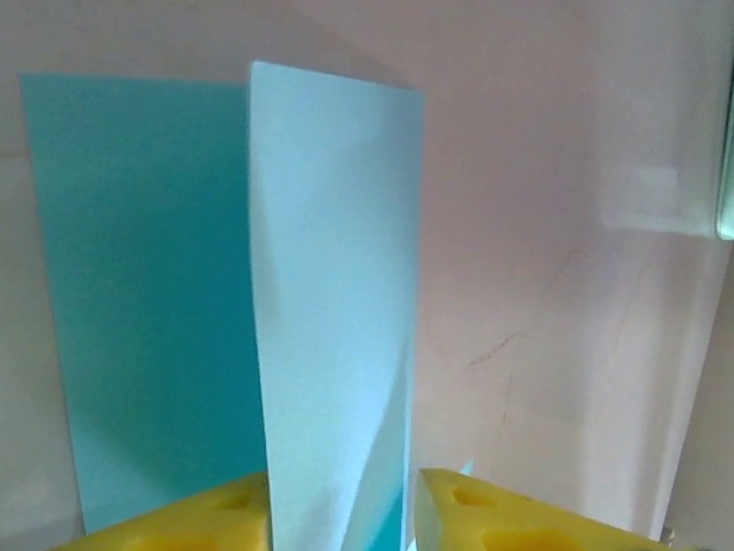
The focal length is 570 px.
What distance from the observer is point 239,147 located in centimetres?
11.0

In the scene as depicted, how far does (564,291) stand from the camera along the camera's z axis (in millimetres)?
255

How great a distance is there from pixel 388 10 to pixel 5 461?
0.399 ft

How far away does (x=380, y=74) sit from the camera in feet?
0.45

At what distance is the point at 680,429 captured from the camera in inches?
21.78

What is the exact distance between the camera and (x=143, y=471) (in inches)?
4.21

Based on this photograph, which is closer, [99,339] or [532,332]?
[99,339]

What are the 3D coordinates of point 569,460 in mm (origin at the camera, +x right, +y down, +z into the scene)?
(108, 99, 308)

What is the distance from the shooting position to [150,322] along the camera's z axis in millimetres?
102

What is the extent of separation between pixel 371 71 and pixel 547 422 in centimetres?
19.8

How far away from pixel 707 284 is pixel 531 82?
0.41 metres

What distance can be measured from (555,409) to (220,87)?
0.756ft

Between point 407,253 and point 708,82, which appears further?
point 708,82

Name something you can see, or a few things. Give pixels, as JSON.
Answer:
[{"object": "paper", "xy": [335, 303]}]

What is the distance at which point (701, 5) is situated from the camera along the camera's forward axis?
33.4 centimetres

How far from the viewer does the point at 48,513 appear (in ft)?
0.31

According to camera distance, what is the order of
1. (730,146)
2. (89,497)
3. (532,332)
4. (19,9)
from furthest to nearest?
(730,146) > (532,332) > (89,497) > (19,9)

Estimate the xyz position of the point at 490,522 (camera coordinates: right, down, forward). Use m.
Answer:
(0.015, 0.031, 0.072)
